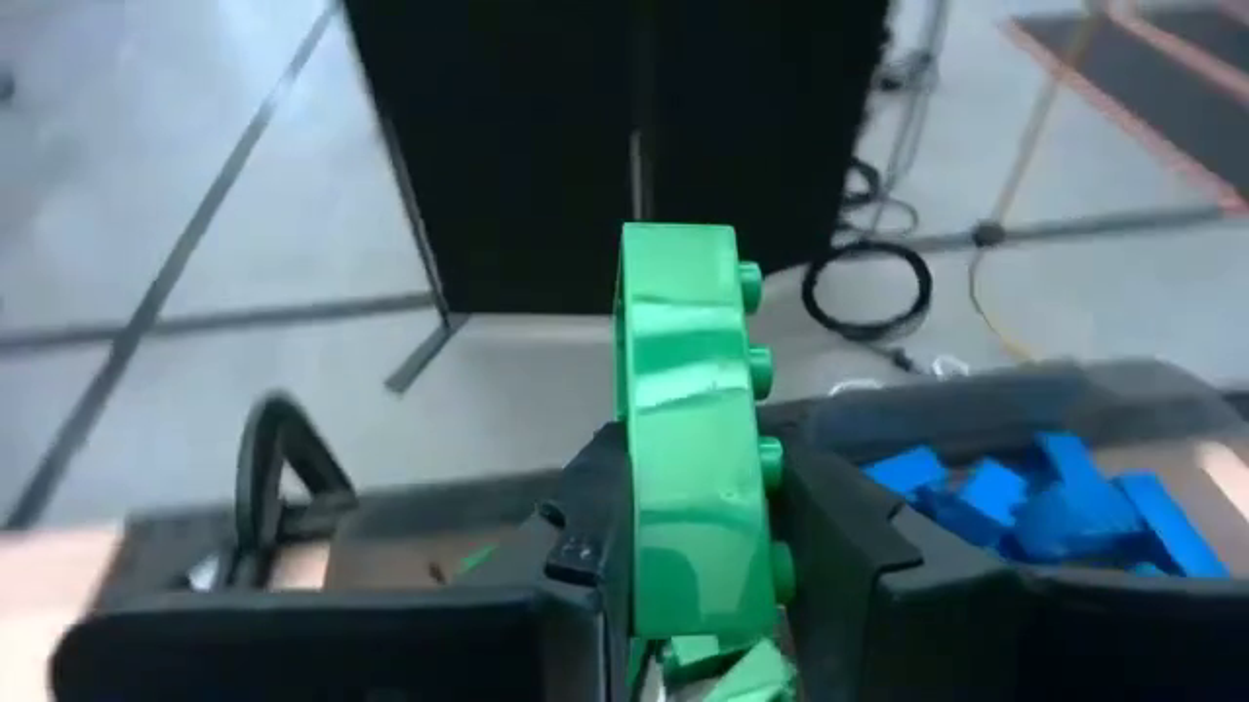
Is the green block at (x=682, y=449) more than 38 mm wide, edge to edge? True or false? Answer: false
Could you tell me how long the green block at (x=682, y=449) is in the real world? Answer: 7 cm
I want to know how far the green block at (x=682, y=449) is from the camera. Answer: 9 cm
